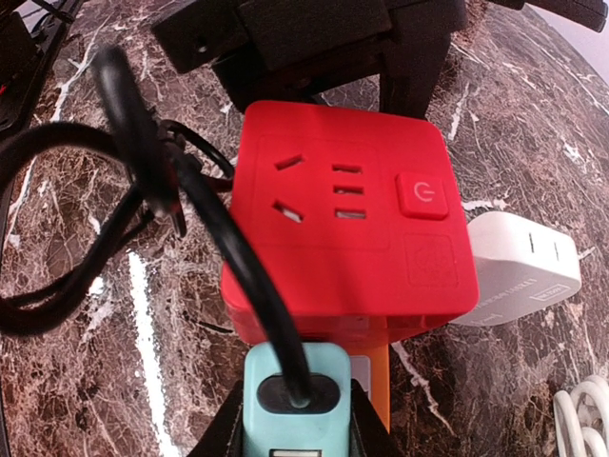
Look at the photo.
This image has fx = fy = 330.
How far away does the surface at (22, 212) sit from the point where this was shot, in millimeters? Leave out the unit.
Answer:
170
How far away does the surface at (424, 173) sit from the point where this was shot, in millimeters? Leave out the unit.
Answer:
80
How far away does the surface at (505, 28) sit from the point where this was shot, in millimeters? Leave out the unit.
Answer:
309
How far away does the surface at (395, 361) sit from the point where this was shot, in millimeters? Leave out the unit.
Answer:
145
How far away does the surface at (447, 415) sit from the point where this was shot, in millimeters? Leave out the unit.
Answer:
132
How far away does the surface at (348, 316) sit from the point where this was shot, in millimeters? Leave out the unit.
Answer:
64
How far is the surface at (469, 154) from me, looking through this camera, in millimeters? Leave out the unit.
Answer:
203
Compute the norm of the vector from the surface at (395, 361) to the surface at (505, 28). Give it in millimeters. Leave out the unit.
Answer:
430
